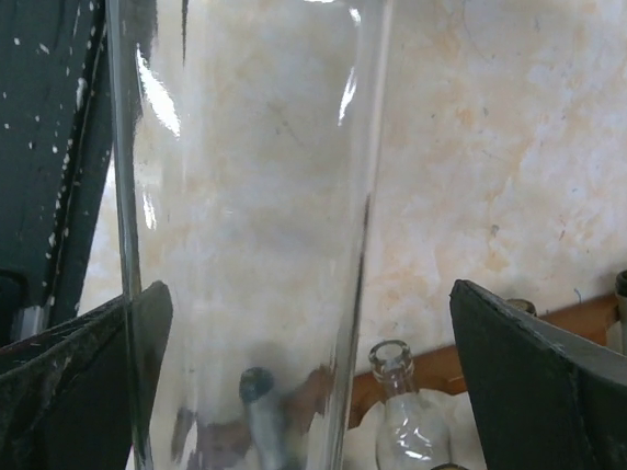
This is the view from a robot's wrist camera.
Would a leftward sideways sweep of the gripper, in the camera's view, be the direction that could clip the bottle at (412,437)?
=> no
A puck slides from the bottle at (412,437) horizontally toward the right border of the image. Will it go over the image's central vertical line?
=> no
